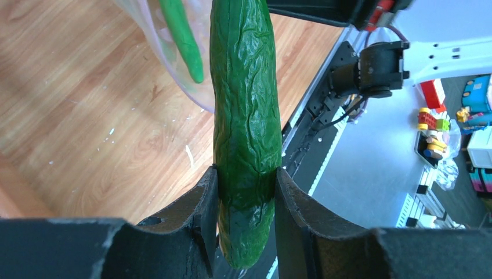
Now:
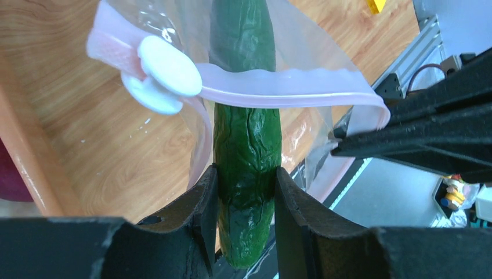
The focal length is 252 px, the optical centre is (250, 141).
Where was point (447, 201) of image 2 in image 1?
[429, 151]
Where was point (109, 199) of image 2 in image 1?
[90, 213]
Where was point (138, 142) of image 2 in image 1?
[107, 152]
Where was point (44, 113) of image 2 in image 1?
[5, 143]
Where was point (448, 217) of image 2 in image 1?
[436, 167]
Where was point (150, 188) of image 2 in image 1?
[129, 194]
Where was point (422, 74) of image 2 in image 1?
[375, 35]
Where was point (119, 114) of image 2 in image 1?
[82, 129]
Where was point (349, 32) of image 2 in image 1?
hidden
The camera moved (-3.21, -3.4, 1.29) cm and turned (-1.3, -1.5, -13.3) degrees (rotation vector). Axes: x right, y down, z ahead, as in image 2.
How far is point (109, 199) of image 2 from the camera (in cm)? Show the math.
In image 1: (90, 213)
Lens distortion: small
Corrected for the turn = (90, 213) rotated by (1.3, 1.5, 13.3) degrees = (88, 169)
Shift in y = 169 - 199 = -30 px
Pixels from centre = 169 - 141 = 28 px
Depth = (focal length * move down - pixels from centre * move ahead) / shift = (252 * (-3.4) - 28 * 1.29) / (-30) = (-856.8 - 36.12) / (-30) = -892.92 / (-30) = 29.8 cm
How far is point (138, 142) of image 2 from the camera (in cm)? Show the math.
In image 1: (107, 152)
Lens distortion: small
Corrected for the turn = (107, 152) rotated by (1.3, 1.5, 13.3) degrees = (117, 114)
Shift in y = 114 - 142 = -28 px
Pixels from centre = 114 - 141 = -27 px
Depth = (focal length * move down - pixels from centre * move ahead) / shift = (252 * (-3.4) - (-27) * 1.29) / (-28) = (-856.8 - (-34.83)) / (-28) = -821.97 / (-28) = 29.4 cm
